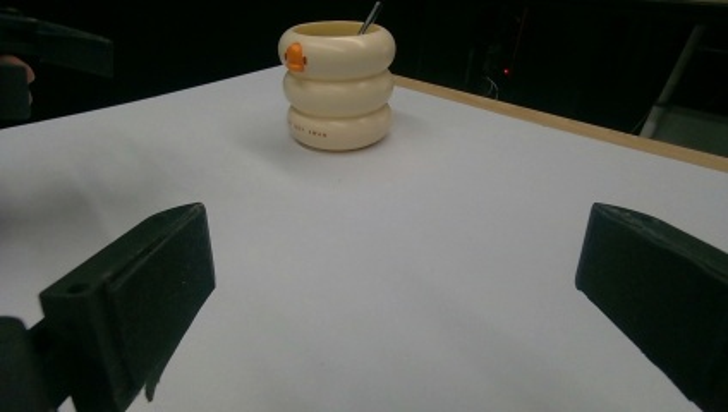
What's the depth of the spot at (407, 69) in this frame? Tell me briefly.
About 132.3 cm.
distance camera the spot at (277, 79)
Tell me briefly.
Depth: 52.3 cm.
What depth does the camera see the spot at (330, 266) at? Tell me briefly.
22.3 cm, roughly.
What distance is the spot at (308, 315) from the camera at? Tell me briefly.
It's roughly 19.4 cm from the lens.
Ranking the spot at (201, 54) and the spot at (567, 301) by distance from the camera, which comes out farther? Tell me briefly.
Probably the spot at (201, 54).
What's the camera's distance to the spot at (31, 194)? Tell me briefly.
28.1 cm or so.
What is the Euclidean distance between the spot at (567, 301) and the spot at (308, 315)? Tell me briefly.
~14.0 cm
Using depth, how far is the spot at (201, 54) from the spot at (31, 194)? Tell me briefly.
Around 44.9 cm.
